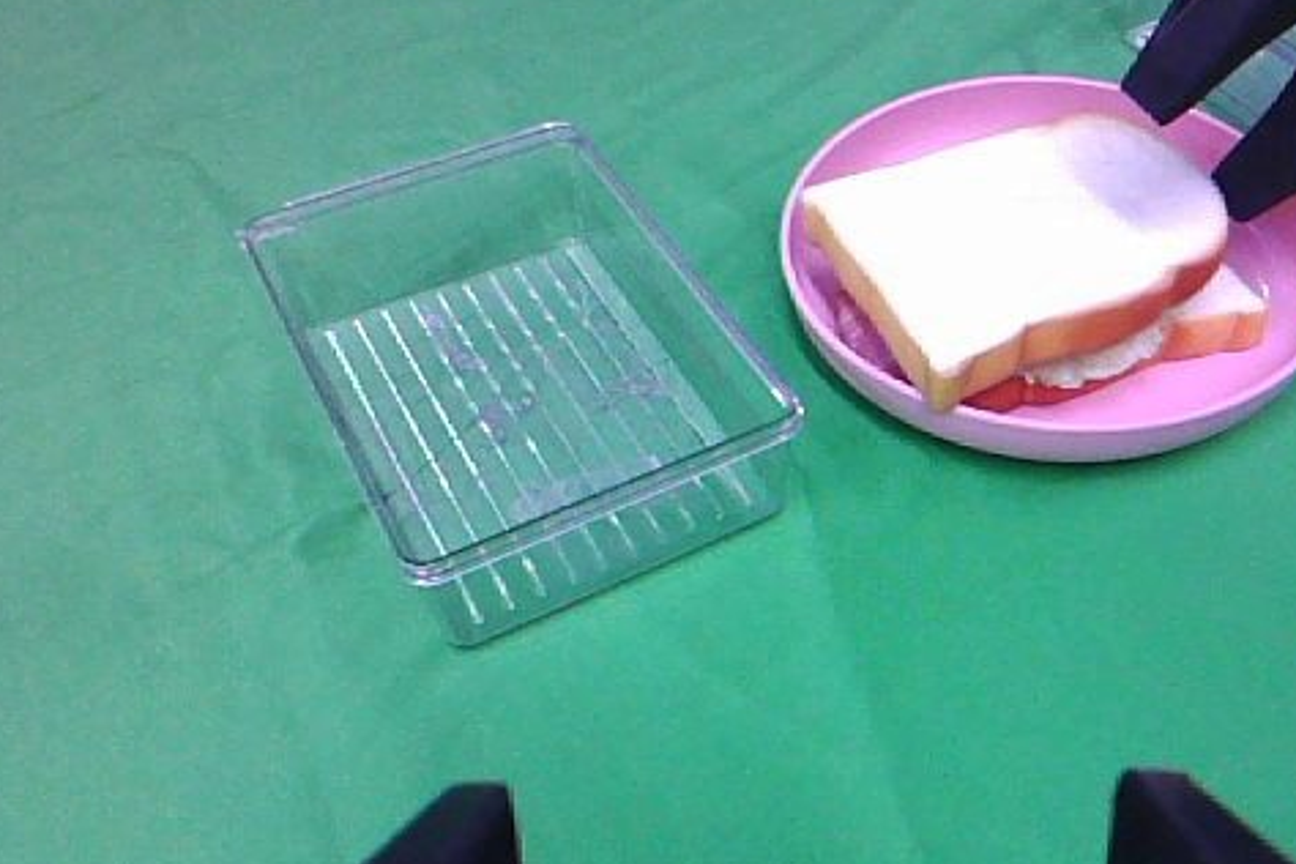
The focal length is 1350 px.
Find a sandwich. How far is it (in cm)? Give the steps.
Pixel: (1026, 263)
Edges: (861, 313), (1227, 211)
Apparent size = √((1227 − 861)² + (313 − 211)²) = 380 px
True size ≈ 14.2 cm
Depth = focal length × true size ÷ apparent size = 1350 × 14.2 ÷ 380 = 50.4 cm
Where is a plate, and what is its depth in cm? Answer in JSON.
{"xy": [1168, 406], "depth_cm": 48.9}
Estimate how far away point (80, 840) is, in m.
0.387
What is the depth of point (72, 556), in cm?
45.4
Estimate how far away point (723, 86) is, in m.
0.636
